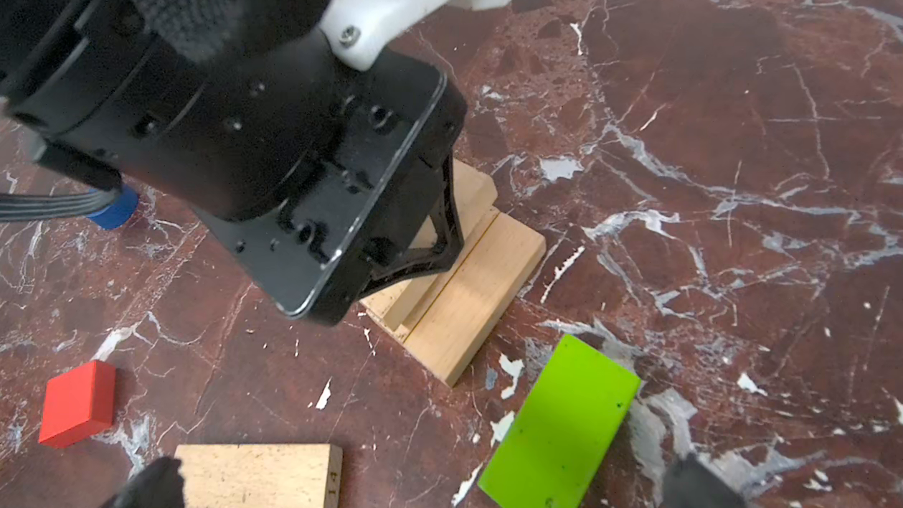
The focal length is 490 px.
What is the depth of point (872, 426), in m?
0.169
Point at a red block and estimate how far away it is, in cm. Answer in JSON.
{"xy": [79, 393], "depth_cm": 24.6}
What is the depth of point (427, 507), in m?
0.193
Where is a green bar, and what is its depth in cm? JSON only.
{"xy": [539, 474], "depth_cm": 16.3}
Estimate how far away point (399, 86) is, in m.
0.119
